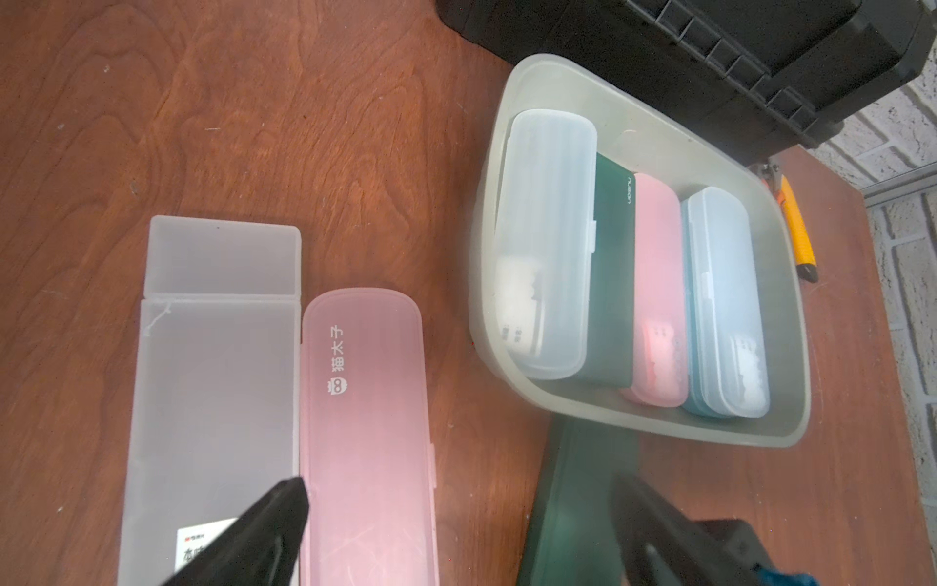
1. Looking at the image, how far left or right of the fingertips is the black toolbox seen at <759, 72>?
right: 25.6cm
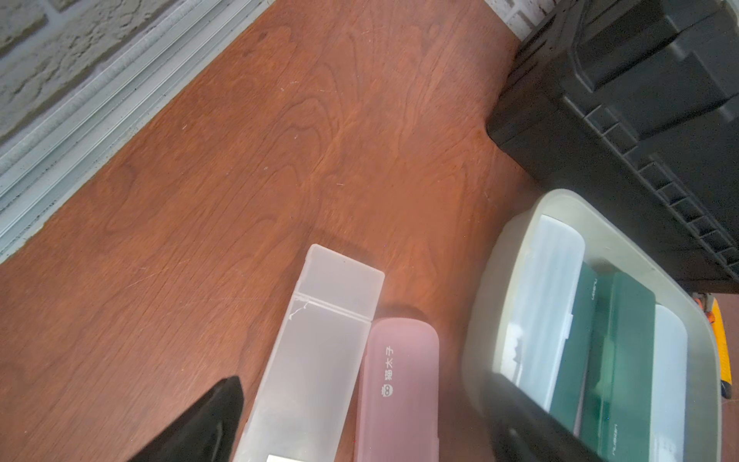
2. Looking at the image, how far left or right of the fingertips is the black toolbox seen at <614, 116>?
right: 23.8cm
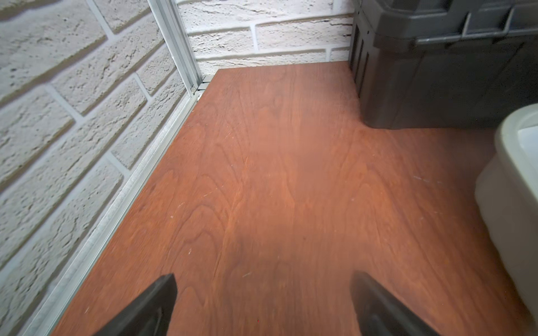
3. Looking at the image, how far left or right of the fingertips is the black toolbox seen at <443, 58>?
right: 15.1cm
